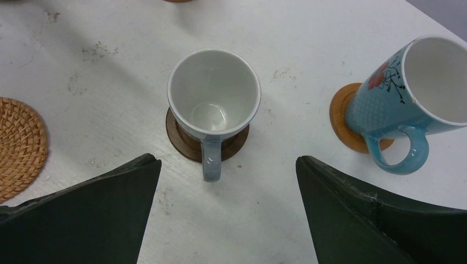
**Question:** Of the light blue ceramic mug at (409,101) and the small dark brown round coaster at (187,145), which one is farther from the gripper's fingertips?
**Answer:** The light blue ceramic mug

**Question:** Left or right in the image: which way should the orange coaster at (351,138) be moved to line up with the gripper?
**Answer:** Left

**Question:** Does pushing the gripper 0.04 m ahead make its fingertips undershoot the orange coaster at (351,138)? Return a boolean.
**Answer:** True

